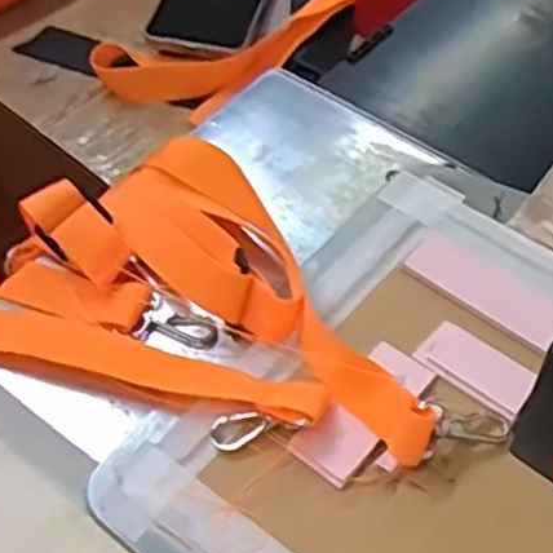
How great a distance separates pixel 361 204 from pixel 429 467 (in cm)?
15.2

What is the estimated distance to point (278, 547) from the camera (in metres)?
0.334

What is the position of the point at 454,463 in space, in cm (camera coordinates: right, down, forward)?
(7.7, 8.0, 35.2)

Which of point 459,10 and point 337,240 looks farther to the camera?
point 459,10

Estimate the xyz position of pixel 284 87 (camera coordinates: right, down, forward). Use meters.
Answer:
(0.006, -0.108, 0.505)

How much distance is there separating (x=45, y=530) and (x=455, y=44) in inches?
15.31

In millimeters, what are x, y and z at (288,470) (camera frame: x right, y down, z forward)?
(5, 83, 350)

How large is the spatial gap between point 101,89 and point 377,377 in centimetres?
38.8

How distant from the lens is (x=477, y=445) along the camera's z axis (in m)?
0.356

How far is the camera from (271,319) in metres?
0.384

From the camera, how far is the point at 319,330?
0.376 metres

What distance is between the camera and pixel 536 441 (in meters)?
0.198

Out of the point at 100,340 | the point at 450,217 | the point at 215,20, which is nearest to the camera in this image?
the point at 100,340

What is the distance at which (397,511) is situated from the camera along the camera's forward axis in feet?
1.123

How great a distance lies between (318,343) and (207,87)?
327 mm

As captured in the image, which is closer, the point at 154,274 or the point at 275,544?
the point at 275,544

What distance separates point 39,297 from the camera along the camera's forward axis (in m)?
0.416

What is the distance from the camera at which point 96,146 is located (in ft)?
2.009

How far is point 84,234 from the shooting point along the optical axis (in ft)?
1.343

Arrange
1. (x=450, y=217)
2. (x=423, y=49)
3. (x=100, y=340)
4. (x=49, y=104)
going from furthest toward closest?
(x=49, y=104)
(x=423, y=49)
(x=450, y=217)
(x=100, y=340)

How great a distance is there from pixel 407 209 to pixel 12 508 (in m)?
0.238

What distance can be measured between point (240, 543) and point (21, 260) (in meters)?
0.189

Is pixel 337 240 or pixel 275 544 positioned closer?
pixel 275 544
